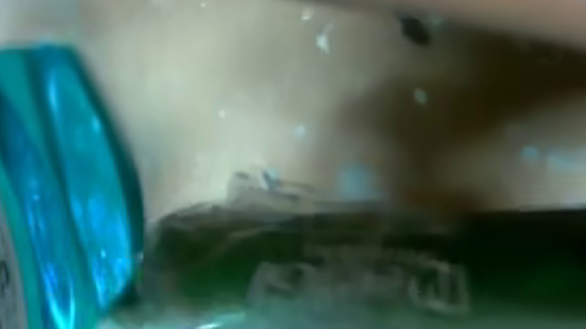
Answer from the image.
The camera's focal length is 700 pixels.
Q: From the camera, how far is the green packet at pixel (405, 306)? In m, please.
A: roughly 0.059 m
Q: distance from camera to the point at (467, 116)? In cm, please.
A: roughly 13.8 cm
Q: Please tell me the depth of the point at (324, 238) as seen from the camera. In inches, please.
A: roughly 2.8 in
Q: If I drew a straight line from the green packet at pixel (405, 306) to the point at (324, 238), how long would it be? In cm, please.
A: roughly 1.4 cm
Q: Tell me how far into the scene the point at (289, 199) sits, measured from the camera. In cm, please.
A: roughly 15.1 cm
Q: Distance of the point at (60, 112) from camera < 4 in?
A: no
